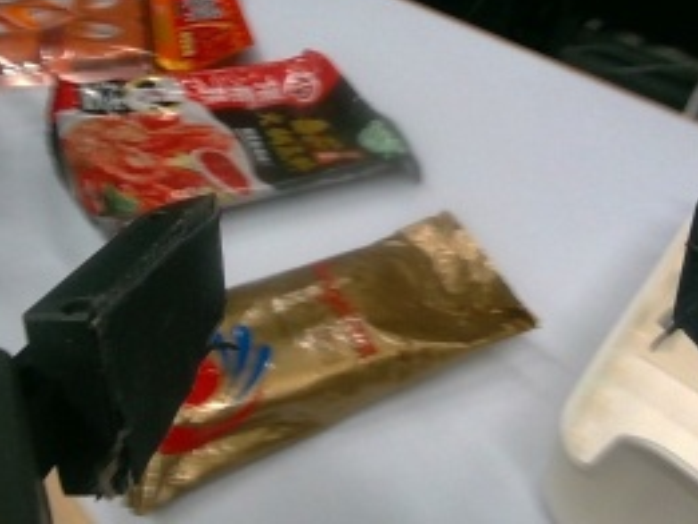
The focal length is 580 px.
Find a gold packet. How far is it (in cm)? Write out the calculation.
Location: (335, 335)
Edges: (267, 278), (336, 420)
Size in pixels = √((336 − 267)² + (420 − 278)²) = 158 px
Actual size ≈ 7.6 cm
Depth = focal length × actual size ÷ size in pixels = 580 × 7.6 ÷ 158 = 27.9 cm
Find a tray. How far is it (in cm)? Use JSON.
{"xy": [680, 415], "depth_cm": 27.1}
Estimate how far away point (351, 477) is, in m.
0.238
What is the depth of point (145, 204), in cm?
31.1
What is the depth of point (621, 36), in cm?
225.4
